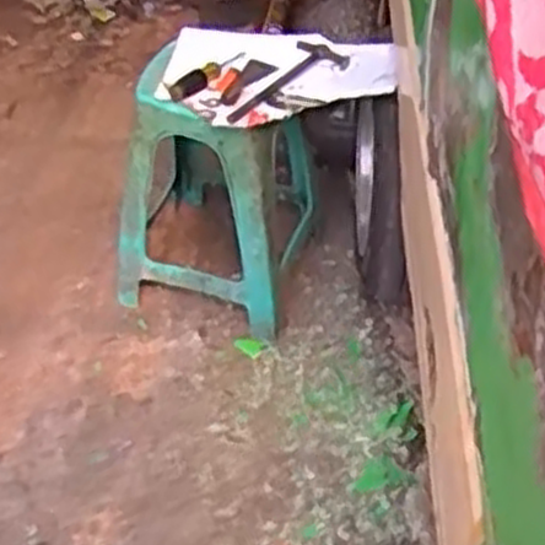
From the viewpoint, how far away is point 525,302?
740 mm

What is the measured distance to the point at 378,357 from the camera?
1.81m

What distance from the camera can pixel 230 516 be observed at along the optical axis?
1.57m

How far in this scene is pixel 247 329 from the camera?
184.0cm

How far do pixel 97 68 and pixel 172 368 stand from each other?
1.01 m

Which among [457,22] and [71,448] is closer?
[457,22]

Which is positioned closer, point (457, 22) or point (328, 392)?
point (457, 22)

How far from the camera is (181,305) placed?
1.86m

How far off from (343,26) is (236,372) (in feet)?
3.15

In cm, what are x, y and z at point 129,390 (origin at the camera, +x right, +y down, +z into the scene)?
(-24.9, 20.6, 175.0)

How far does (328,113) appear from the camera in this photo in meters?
2.13

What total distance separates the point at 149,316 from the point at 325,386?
359 millimetres

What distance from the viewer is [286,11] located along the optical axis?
2431 mm

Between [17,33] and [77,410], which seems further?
[17,33]

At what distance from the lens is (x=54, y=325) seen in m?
1.84

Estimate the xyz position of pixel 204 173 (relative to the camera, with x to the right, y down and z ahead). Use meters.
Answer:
(-0.141, -0.205, 2.024)

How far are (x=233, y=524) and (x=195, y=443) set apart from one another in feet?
0.56

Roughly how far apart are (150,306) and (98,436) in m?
0.28

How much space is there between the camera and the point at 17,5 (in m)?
2.67

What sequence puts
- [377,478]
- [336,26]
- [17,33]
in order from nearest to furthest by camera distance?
[377,478] < [336,26] < [17,33]

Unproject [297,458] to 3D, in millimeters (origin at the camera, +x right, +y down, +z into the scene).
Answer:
(42, 304, 1635)

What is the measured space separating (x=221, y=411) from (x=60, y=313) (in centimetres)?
37.2

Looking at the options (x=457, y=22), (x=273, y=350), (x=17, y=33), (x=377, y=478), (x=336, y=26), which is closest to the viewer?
(x=457, y=22)
